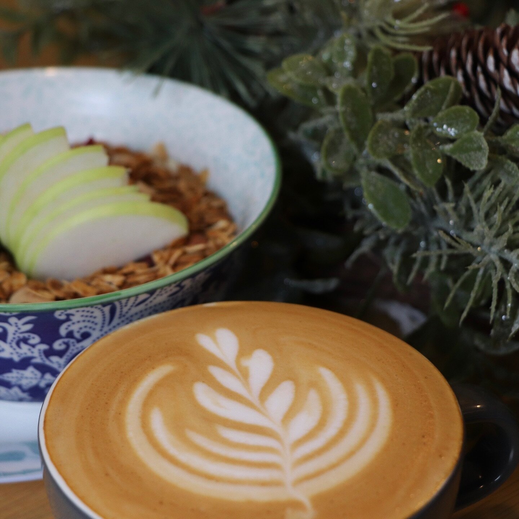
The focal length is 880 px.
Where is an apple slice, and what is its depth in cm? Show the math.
Pixel: (103, 239)
Edges: (20, 266), (183, 214)
Apparent size = √((183 - 20)² + (266 - 214)²) = 171 px
Real size ≈ 6.3 cm
Distance from the camera = focal length × real size / apparent size = 880 × 6.3 / 171 = 32.4 cm
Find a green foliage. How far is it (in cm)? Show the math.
Pixel: (386, 200)
Edges: (364, 171), (406, 226)
Apparent size = √((406 - 364)² + (226 - 171)²) = 69 px
Real size ≈ 2.5 cm
Distance from the camera = focal length × real size / apparent size = 880 × 2.5 / 69 = 31.9 cm
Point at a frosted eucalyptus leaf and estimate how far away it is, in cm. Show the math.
Pixel: (355, 114)
Edges: (350, 84), (361, 149)
Apparent size = √((361 - 350)² + (149 - 84)²) = 66 px
Real size ≈ 2.3 cm
Distance from the camera = focal length × real size / apparent size = 880 × 2.3 / 66 = 30.7 cm
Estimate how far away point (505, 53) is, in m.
0.290
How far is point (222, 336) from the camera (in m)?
0.277
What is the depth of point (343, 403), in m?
0.256
